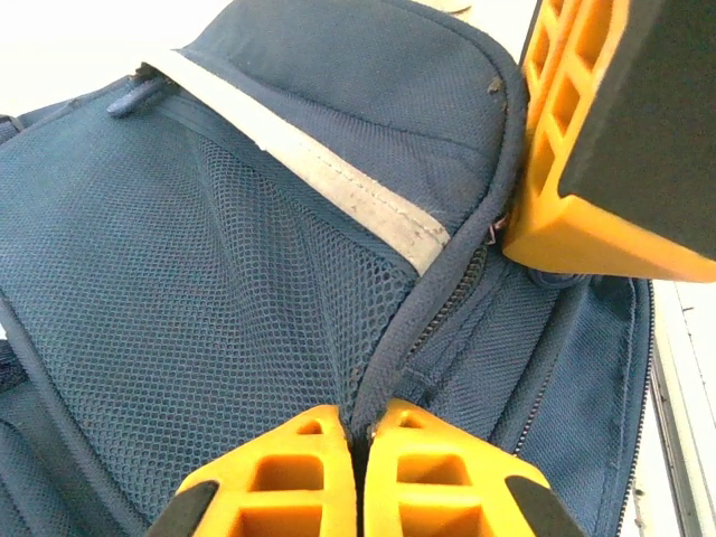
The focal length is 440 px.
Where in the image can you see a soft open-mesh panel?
(168, 302)

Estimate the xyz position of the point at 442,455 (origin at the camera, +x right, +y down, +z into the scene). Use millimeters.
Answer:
(14, 30, 70)

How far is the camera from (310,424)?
8.1 centimetres

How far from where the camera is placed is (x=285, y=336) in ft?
0.364

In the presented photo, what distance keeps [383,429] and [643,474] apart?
177 mm

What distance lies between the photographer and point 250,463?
6.8 cm

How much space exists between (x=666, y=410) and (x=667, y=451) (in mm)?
20

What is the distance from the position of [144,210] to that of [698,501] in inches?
9.69

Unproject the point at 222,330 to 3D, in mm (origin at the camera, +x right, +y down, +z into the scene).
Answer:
(-37, 17, 123)

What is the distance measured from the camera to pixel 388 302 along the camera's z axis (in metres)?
0.090

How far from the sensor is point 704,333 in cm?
22.2

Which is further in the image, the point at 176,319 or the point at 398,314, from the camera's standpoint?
the point at 176,319

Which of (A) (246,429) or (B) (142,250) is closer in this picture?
(A) (246,429)

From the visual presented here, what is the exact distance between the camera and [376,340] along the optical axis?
88mm

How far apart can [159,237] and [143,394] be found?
5.2 cm

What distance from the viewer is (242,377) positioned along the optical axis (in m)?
0.114

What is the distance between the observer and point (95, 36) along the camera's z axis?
41.4cm

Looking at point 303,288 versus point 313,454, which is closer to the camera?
point 313,454
